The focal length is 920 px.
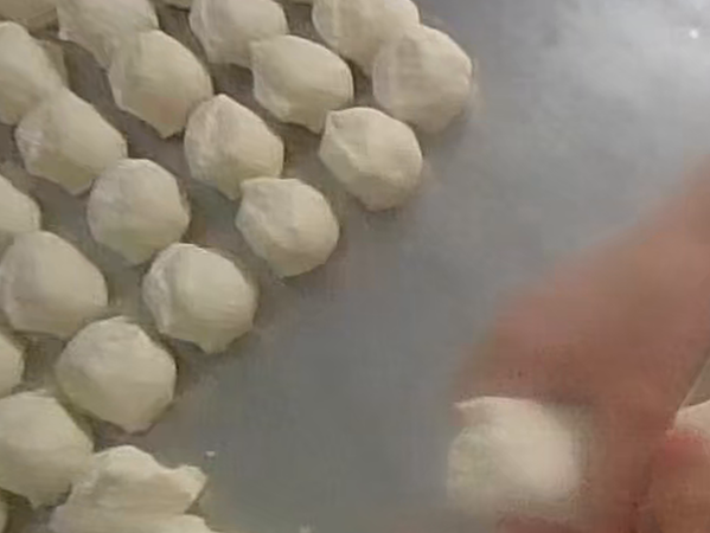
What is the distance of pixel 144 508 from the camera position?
45.2 cm

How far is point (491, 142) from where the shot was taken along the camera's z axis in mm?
520

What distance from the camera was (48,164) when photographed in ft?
1.84

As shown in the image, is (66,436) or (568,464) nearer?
(568,464)

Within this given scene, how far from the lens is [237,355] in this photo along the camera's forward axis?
1.667 feet

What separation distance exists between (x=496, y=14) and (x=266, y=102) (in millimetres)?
143

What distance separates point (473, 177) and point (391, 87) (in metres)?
0.07

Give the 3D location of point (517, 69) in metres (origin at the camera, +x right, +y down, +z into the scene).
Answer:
(0.094, -0.112, 0.533)

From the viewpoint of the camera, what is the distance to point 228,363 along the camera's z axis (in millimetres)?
508

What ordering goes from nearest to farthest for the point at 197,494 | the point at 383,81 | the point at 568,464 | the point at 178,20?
the point at 568,464 < the point at 197,494 < the point at 383,81 < the point at 178,20

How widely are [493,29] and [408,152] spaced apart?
0.10 meters

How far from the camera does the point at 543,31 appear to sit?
0.54 meters

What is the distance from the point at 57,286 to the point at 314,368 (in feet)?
0.46

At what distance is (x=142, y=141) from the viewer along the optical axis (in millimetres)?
577

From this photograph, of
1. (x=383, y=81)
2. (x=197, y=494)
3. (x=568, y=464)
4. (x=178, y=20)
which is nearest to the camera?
(x=568, y=464)

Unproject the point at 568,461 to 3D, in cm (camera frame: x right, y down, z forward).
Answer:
(7.1, 6.5, 29.9)

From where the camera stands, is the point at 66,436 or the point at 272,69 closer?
the point at 66,436

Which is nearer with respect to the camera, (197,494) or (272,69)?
(197,494)

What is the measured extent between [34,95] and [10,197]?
0.07 meters

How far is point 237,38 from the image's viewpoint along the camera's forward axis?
55.7 centimetres

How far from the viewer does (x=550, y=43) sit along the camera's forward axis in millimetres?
535

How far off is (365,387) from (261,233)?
0.09 metres

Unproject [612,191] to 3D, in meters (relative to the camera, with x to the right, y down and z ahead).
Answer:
(0.140, -0.042, 0.492)
